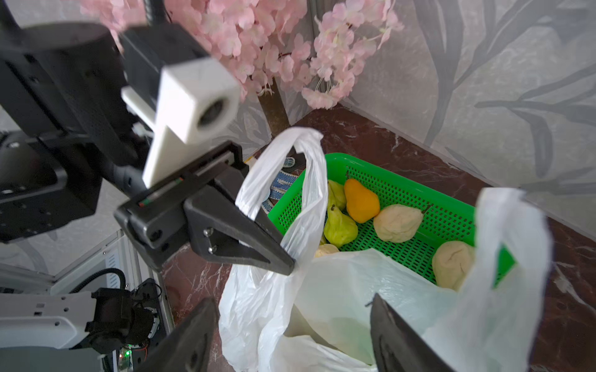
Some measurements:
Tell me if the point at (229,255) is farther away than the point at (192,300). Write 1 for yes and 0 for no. 0
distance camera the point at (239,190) Approx. 15.4 centimeters
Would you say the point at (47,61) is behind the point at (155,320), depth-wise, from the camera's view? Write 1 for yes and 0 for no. 0
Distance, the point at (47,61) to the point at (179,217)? Approx. 10.7 centimeters
